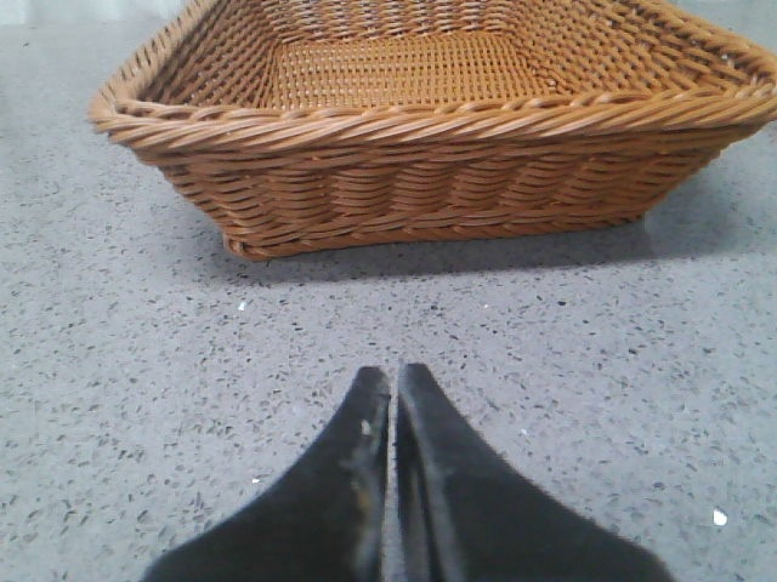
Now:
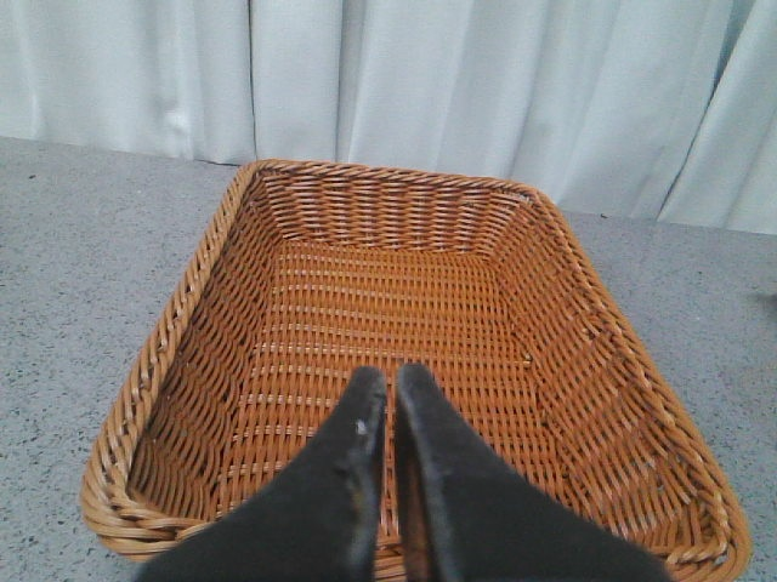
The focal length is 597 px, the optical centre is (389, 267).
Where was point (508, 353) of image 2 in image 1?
[531, 85]
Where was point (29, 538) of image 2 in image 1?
[61, 251]
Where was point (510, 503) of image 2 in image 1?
on the gripper
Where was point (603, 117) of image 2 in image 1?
out of view
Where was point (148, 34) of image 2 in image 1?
out of view
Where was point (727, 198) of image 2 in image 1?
out of view
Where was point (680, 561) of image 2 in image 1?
[735, 98]
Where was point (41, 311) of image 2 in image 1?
[50, 119]
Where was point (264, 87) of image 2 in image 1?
out of view
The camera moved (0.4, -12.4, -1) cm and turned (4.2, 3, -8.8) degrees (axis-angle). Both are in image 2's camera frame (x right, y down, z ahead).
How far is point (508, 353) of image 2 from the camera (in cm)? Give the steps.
Match in image 1: (531, 85)
Lens distortion: small
Corrected for the turn = (531, 85) rotated by (-4.2, -3, 8.8) degrees = (518, 154)
Shift in y = 154 - 353 = -199 px
Pixels from centre = 154 - 267 = -113 px
Depth = (focal length × move down - pixels from centre × move ahead) / shift = (597 × (-12.4) - (-113) × (-1)) / (-199) = (-7402.8 - 113) / (-199) = -7515.8 / (-199) = 37.8 cm
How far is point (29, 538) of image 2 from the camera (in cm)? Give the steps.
Match in image 1: (61, 251)
Lens distortion: small
Corrected for the turn = (61, 251) rotated by (-4.2, -3, 8.8) degrees = (23, 241)
Shift in y = 241 - 538 = -297 px
Pixels from centre = 241 - 267 = -26 px
Depth = (focal length × move down - pixels from centre × move ahead) / shift = (597 × (-12.4) - (-26) × (-1)) / (-297) = (-7402.8 - 26) / (-297) = -7428.8 / (-297) = 25.0 cm
